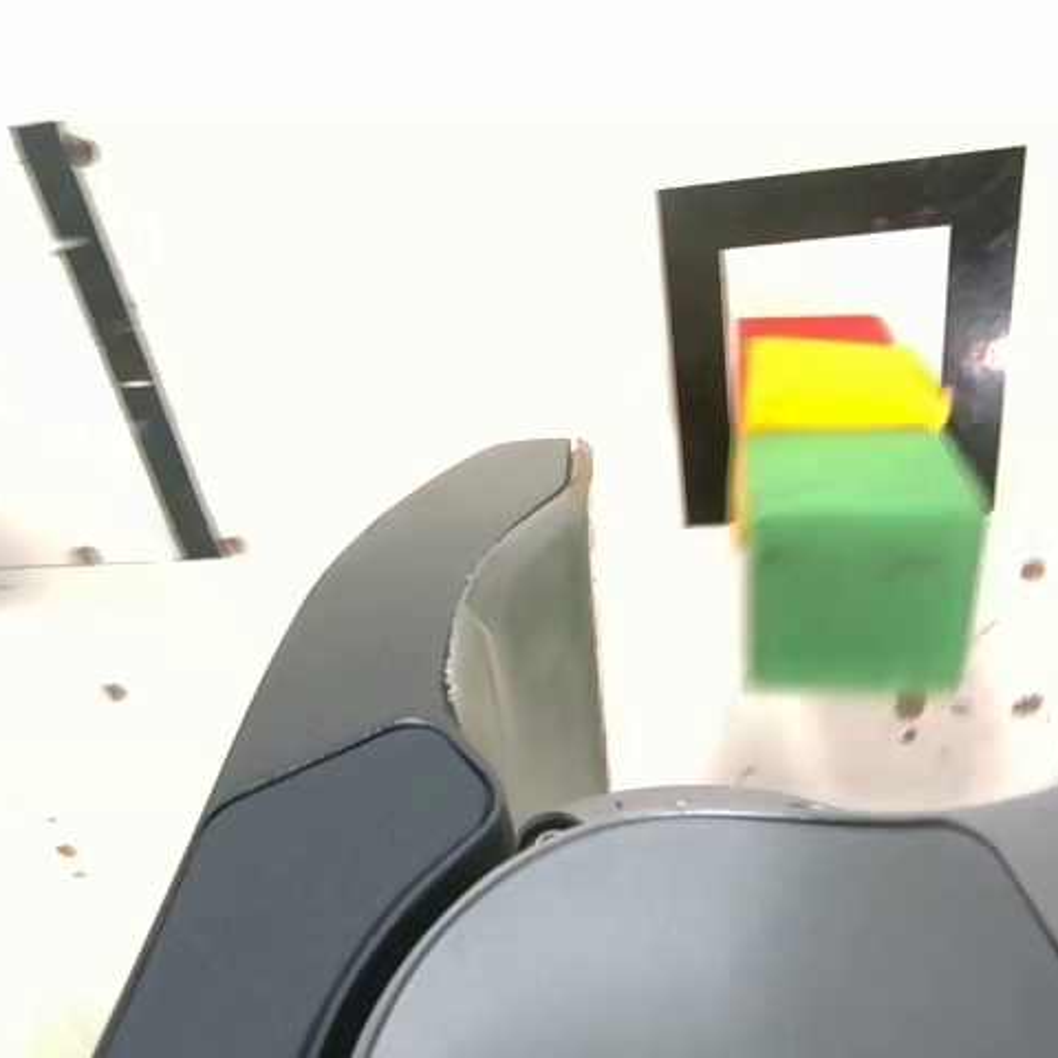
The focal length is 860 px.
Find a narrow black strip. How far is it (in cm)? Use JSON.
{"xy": [122, 340], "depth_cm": 28.4}
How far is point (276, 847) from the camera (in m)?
0.07
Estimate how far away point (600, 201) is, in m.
0.24
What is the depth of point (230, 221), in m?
0.26
